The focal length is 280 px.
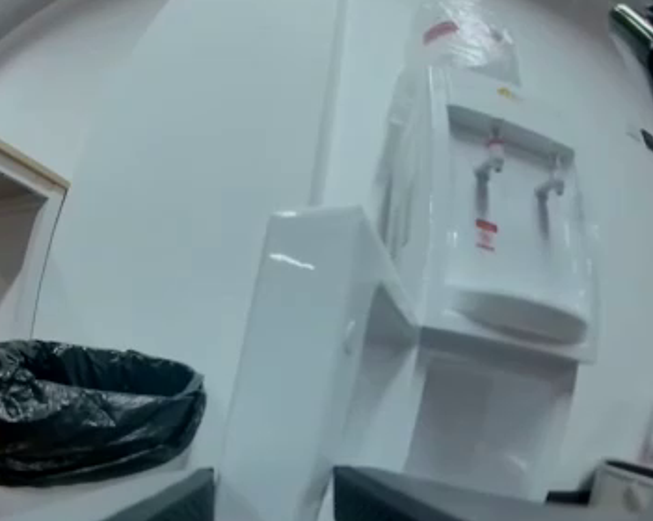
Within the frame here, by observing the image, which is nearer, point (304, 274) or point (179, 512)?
point (179, 512)

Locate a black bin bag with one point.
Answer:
[82,402]

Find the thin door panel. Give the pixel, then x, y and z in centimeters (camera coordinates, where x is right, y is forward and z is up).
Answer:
(291,402), at (-1.1, 8.5, -4.7)

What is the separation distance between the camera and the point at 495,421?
42.4cm

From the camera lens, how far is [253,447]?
0.257 feet

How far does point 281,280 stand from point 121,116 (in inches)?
27.95

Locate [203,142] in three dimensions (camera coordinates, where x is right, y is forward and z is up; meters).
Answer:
(-0.214, 0.492, 0.229)

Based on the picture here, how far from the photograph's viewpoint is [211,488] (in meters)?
0.065

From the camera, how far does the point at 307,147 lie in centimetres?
47.4

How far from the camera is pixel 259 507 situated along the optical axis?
70mm

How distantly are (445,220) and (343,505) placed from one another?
1.173 feet

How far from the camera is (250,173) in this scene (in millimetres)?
465

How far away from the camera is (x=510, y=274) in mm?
380

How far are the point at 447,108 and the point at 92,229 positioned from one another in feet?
2.156

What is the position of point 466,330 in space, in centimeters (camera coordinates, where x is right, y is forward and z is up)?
(16.8, 32.4, -7.5)

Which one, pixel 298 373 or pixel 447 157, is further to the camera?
pixel 447 157

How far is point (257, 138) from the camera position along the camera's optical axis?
0.486 metres

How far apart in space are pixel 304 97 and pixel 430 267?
1.248 feet

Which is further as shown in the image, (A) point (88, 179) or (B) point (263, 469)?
(A) point (88, 179)
